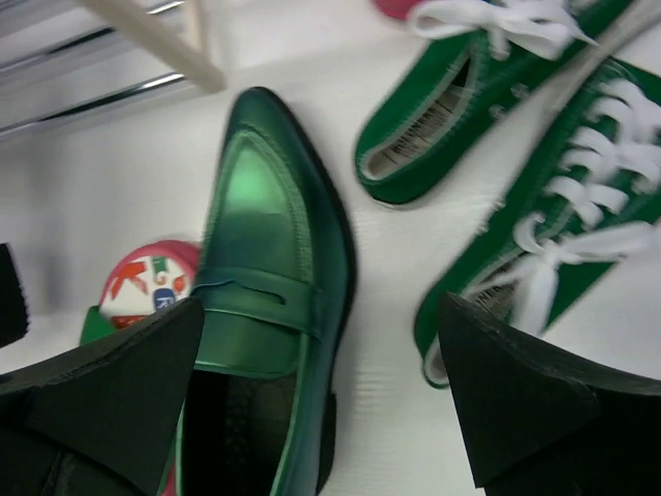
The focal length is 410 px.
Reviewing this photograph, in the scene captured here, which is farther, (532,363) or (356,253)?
(356,253)

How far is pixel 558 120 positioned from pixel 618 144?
0.136 ft

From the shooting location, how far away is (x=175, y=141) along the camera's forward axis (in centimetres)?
34.2

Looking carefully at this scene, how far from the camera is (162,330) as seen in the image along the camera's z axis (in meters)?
0.114

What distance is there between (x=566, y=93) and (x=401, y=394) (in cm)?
22.4

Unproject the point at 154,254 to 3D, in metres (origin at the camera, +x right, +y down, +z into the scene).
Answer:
(-0.133, 0.003, 0.304)

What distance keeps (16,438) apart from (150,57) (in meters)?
0.365

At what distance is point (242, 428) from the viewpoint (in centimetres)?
28.0

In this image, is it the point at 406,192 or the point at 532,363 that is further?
the point at 406,192

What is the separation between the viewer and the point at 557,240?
0.195 m

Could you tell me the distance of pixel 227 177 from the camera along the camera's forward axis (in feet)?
0.894

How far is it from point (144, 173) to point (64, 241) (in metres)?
0.103

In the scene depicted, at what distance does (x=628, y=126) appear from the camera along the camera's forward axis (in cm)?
20.6

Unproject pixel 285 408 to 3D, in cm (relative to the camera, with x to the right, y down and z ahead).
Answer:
(-3.2, 10.7, 27.6)

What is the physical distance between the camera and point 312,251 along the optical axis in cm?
26.3

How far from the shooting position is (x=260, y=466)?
27.3cm

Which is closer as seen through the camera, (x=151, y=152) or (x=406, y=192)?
(x=406, y=192)

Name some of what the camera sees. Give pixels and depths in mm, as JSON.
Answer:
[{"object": "sneakers", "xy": [558, 206], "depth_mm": 194}]
